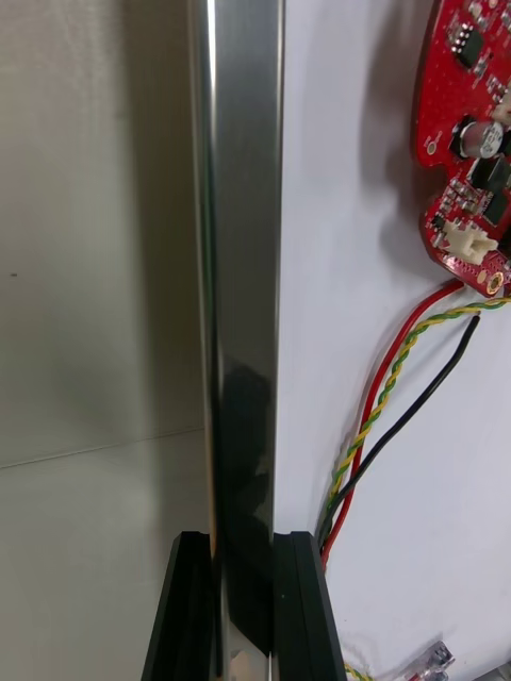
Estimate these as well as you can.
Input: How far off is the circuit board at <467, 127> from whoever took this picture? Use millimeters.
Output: 96 millimeters
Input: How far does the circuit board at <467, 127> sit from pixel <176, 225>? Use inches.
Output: 2.8 inches
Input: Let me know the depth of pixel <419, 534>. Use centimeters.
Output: 16.4 centimeters
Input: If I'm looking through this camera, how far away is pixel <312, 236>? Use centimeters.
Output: 10.6 centimeters
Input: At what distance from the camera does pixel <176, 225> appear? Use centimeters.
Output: 9.3 centimeters
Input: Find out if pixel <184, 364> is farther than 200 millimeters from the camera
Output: no
